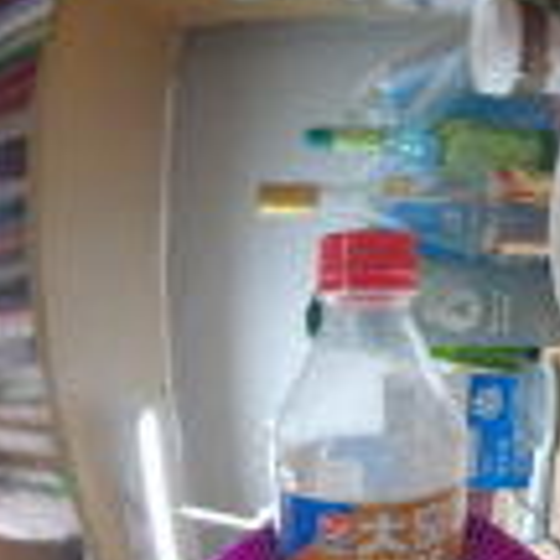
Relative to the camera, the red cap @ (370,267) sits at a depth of 0.104 metres.
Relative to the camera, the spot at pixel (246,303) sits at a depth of 0.735 metres.
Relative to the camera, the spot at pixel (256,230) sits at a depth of 0.717 metres.
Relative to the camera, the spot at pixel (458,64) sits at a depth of 0.380 metres.
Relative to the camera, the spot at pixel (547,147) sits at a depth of 0.361 metres.
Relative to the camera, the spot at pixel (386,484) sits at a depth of 0.086 metres.
